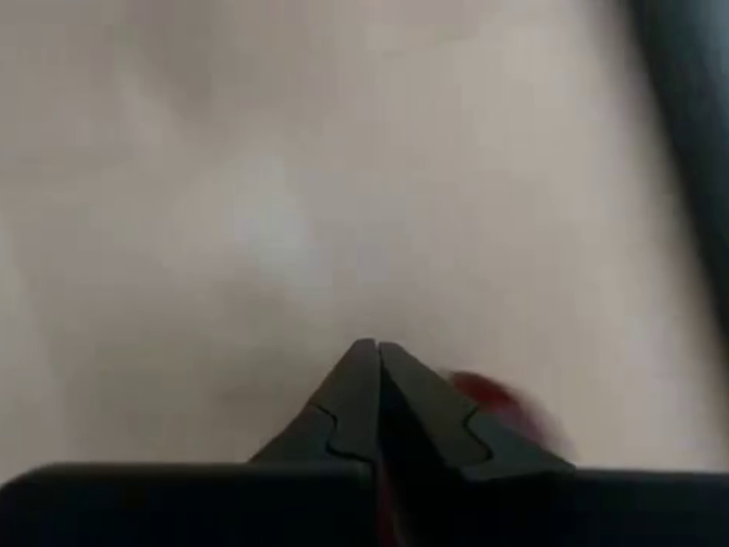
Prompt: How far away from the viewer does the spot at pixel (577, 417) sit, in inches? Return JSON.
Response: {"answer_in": 8.0}

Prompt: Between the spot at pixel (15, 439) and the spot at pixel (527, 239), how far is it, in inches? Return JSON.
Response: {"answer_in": 7.7}

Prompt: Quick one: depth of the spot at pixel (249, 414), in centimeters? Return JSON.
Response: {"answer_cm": 17.0}

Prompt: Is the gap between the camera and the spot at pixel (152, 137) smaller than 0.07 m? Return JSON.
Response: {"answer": false}

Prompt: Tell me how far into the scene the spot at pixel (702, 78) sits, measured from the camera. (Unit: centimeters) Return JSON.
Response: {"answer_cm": 20.4}

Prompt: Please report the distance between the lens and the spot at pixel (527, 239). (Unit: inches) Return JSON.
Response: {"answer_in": 7.9}

